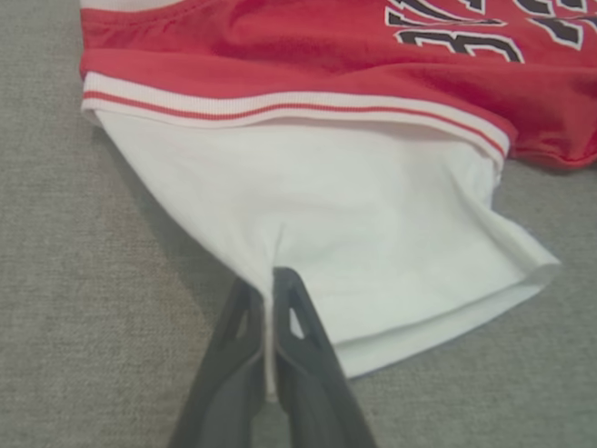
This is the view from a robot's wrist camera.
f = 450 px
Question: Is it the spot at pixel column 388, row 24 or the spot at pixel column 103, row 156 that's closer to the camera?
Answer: The spot at pixel column 103, row 156 sits closer.

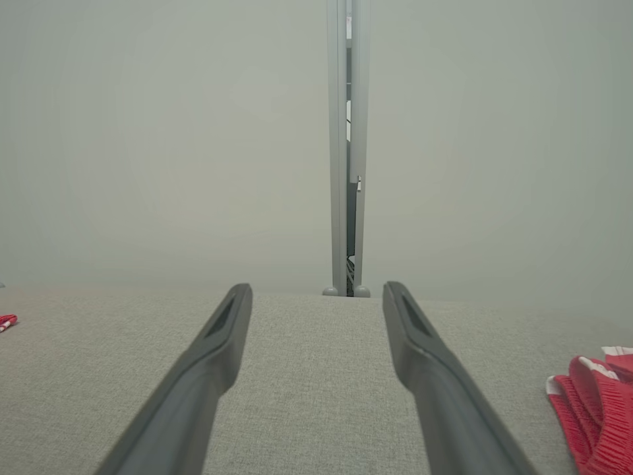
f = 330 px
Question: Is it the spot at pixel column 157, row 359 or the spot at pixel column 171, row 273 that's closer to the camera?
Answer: The spot at pixel column 157, row 359 sits closer.

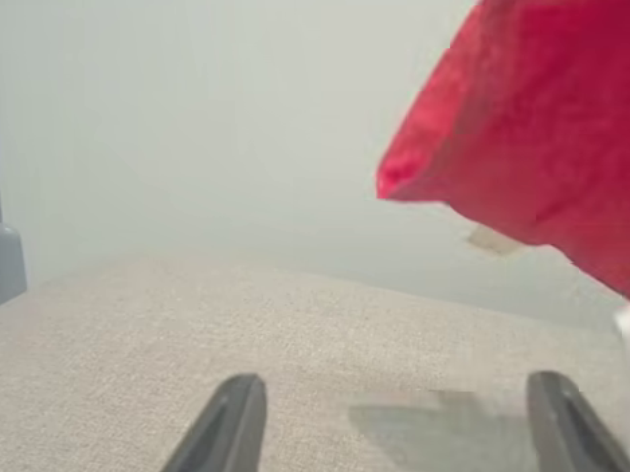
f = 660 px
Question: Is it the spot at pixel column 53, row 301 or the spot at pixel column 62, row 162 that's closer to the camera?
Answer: The spot at pixel column 53, row 301 sits closer.

